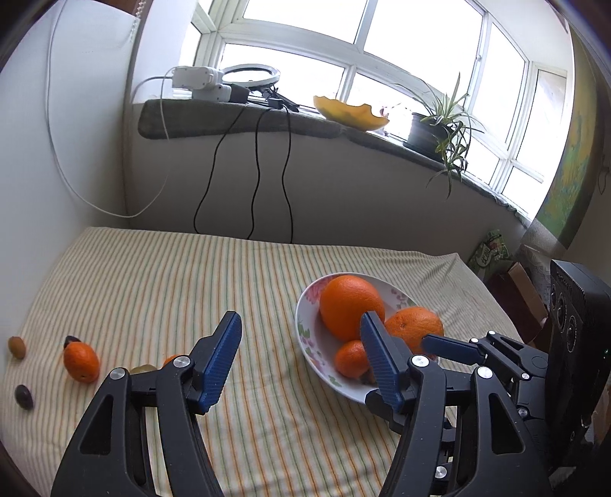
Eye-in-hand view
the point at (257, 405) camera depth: 0.171 metres
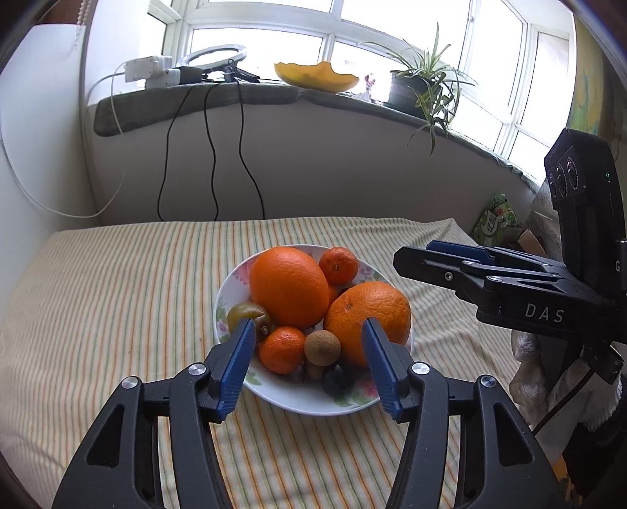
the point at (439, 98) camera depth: 0.339 metres
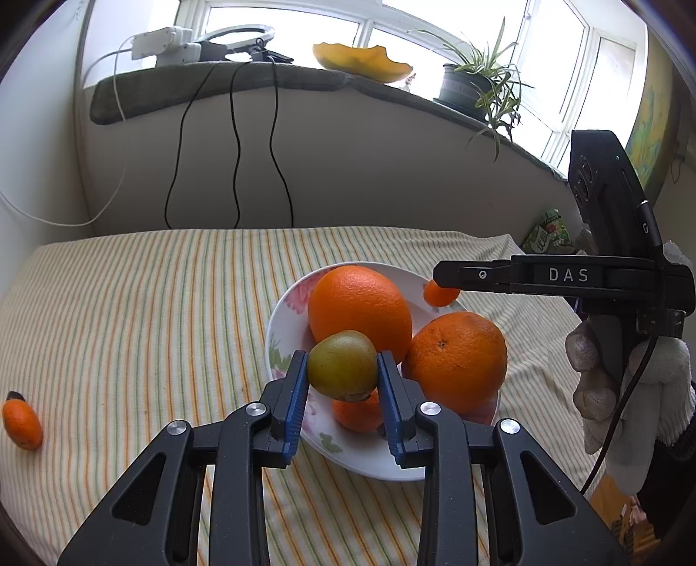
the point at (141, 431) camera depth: 0.118 metres
